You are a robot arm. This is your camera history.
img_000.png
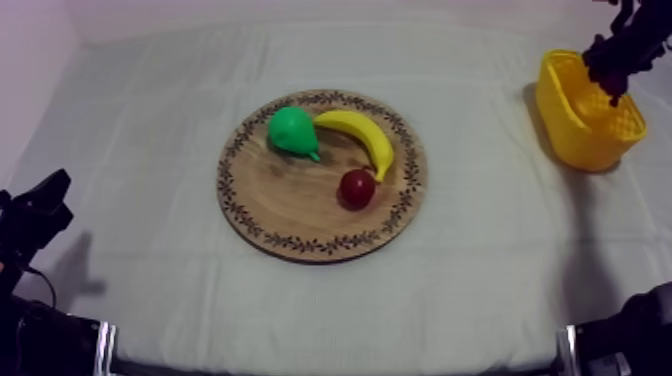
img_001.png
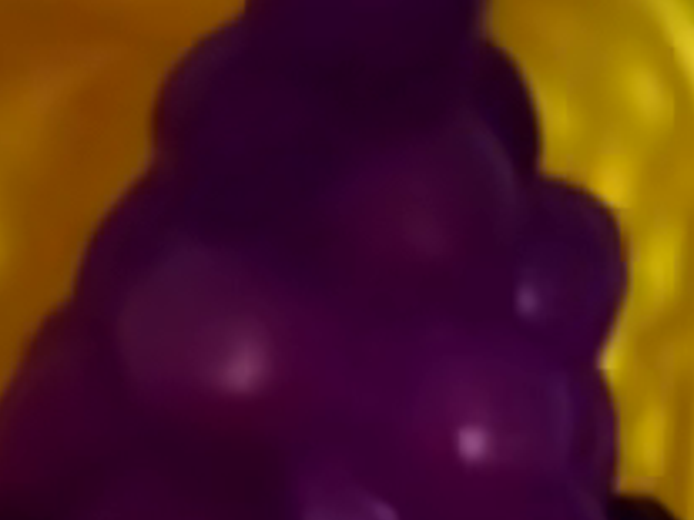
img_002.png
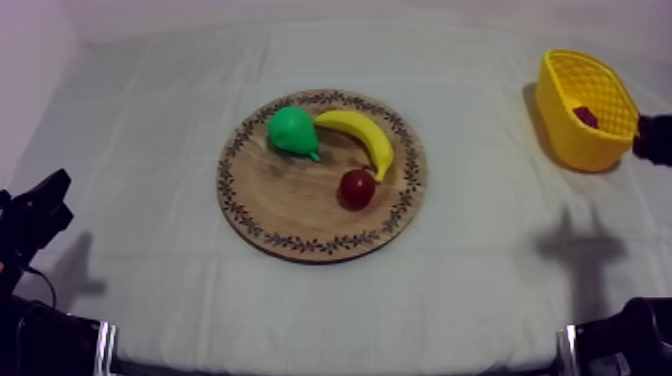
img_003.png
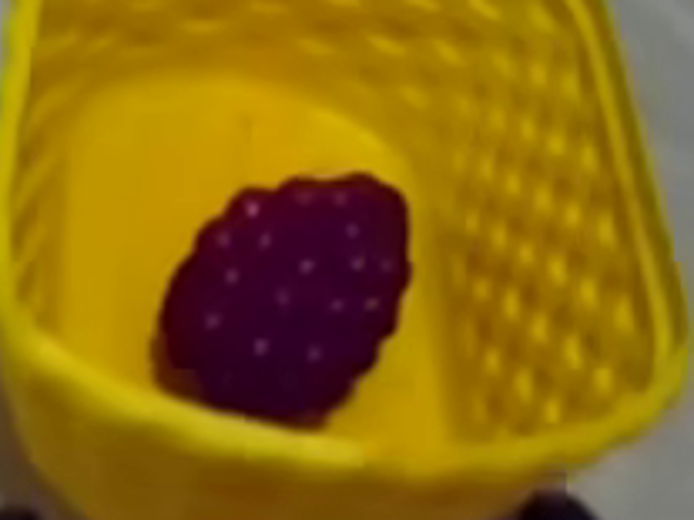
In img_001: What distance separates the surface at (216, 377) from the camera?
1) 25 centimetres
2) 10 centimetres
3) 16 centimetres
2) 10 centimetres
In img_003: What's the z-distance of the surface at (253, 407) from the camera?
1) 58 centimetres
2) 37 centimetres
2) 37 centimetres
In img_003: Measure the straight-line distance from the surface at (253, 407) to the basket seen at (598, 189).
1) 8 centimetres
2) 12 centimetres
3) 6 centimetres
2) 12 centimetres
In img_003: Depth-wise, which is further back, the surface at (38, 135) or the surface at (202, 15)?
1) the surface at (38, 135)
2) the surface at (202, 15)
2) the surface at (202, 15)
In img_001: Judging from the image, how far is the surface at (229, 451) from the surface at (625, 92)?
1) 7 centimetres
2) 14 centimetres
2) 14 centimetres
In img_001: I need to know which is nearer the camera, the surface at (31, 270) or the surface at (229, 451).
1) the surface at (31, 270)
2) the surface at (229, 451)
2) the surface at (229, 451)
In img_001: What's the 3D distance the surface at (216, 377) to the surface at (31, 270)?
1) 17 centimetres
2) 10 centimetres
1) 17 centimetres
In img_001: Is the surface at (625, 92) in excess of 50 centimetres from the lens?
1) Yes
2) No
2) No
